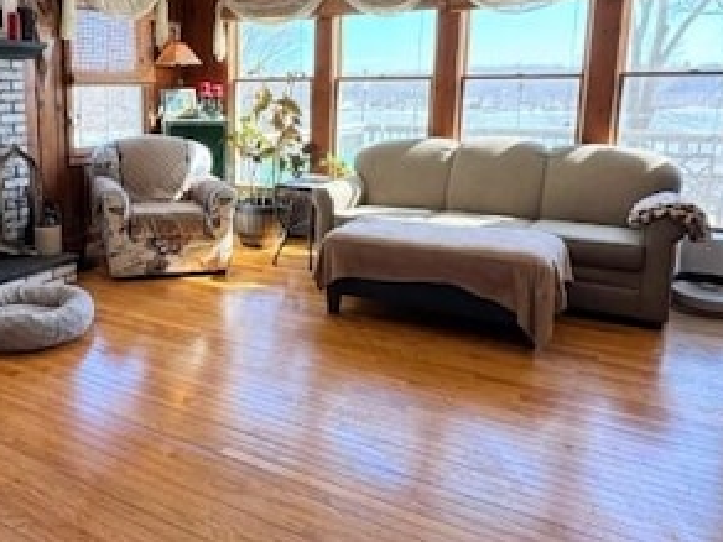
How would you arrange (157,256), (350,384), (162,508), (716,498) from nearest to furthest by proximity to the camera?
(162,508)
(716,498)
(350,384)
(157,256)

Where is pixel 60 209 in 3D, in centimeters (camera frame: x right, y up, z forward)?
(-230, 47, 479)

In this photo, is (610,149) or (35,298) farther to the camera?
(610,149)

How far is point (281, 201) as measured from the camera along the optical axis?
576 cm

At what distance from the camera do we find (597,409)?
3152mm

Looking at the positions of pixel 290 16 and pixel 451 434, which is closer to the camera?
pixel 451 434

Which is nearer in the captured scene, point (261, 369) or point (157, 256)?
point (261, 369)

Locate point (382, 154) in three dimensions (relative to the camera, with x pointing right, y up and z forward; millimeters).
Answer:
(115, 884, 5144)

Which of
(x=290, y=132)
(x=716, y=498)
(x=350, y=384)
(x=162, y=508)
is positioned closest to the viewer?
(x=162, y=508)

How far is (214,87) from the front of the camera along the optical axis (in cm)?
576

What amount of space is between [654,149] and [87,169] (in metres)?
3.98

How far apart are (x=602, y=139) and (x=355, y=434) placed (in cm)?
325

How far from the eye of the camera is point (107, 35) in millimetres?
5028

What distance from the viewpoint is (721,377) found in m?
3.60

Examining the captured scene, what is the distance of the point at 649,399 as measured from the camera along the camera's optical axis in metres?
3.29

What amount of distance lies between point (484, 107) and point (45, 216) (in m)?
3.36

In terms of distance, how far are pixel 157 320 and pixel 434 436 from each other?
1764mm

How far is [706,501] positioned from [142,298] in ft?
9.71

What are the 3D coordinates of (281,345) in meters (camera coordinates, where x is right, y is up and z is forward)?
(-0.44, -0.38, 3.55)

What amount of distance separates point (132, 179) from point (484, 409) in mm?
3043

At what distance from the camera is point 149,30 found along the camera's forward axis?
216 inches

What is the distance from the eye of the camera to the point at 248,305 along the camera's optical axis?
4.14m

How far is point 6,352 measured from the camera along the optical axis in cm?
310
